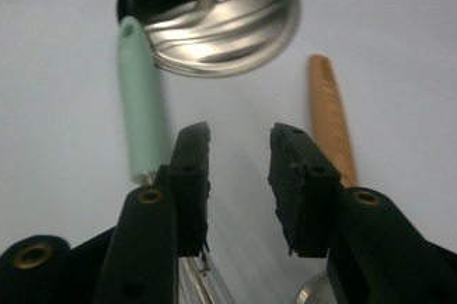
Operator: Where in the image do you see the wooden handle, and how far from the camera (in centimeters)?
Robot: column 331, row 119, 18.1 cm
Operator: Find the mint handle. Give the pixel, then the depth in centimeters.
Robot: column 142, row 107, 19.0 cm
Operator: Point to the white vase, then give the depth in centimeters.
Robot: white vase not found
